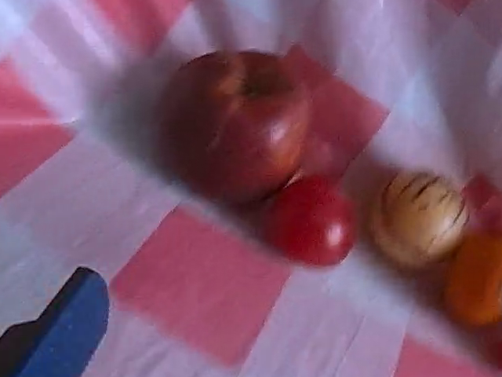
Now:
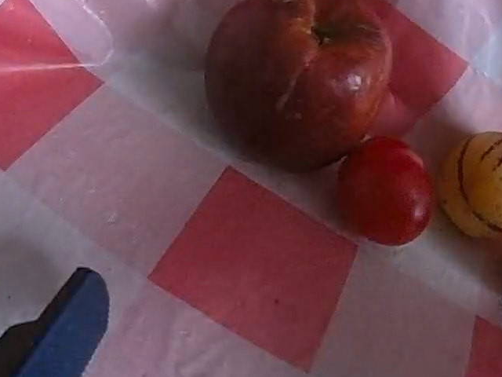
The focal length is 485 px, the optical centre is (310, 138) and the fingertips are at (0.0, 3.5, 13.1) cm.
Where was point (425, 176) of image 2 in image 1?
[343, 209]
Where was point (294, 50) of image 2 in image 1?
[221, 104]
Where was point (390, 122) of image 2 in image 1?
[323, 163]
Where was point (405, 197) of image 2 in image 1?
[324, 228]
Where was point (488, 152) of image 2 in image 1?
[407, 187]
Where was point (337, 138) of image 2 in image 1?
[262, 177]
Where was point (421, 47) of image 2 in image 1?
[346, 97]
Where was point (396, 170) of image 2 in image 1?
[315, 203]
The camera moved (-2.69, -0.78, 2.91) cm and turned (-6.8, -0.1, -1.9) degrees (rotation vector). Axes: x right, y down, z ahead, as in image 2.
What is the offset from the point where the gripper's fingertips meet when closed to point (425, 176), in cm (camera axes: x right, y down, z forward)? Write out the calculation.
Match in image 1: (343, 209)
Lens distortion: small
Corrected for the turn = (343, 209) rotated by (6.8, 0.1, 1.9) degrees = (342, 152)
Shift in x = 342 − 425 = -83 px
Pixels from centre = 342 − 310 = 32 px
Depth = (focal length × move right − pixels from centre × move ahead) ÷ shift = (485 × (-2.69) − 32 × 2.91) ÷ (-83) = (-1304.65 − 93.12) ÷ (-83) = -1397.77 ÷ (-83) = 16.8 cm
Right of the camera = (x − centre x) × depth ÷ focal length = (425 − 310) × 16.8 ÷ 485 = 4.0 cm
Down from the camera = (y − centre y) × depth ÷ focal length = (176 − 138) × 16.8 ÷ 485 = 1.3 cm
From the fingertips = (right, down, depth) − fingertips = (4.0, 1.3, 16.8) − (0.0, 3.5, 13.1) = (4.0, -2.2, 3.7) cm
Would the fingertips close on that exact spot? no
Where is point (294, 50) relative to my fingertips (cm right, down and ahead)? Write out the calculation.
Match in image 1: (221, 104)
Lens distortion: small
Corrected for the turn = (221, 104) rotated by (6.8, 0.1, 1.9) degrees = (223, 42)
Shift in x = 223 − 294 = -71 px
Pixels from centre = 223 − 310 = -87 px
Depth = (focal length × move right − pixels from centre × move ahead) ÷ shift = (485 × (-2.69) − (-87) × 2.91) ÷ (-71) = (-1304.65 − (-253.17)) ÷ (-71) = -1051.48 ÷ (-71) = 14.8 cm
Right of the camera = (x − centre x) × depth ÷ focal length = (294 − 310) × 14.8 ÷ 485 = -0.5 cm
Down from the camera = (y − centre y) × depth ÷ focal length = (50 − 138) × 14.8 ÷ 485 = -2.7 cm
From the fingertips = (right, down, depth) − fingertips = (-0.5, -2.7, 14.8) − (0.0, 3.5, 13.1) = (-0.5, -6.2, 1.7) cm
Would the fingertips close on that exact spot? no
